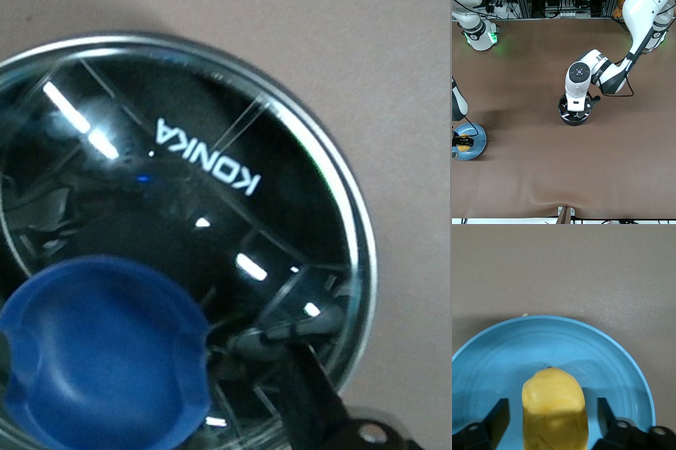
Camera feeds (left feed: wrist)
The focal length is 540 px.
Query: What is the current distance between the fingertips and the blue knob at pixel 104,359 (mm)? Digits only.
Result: 20
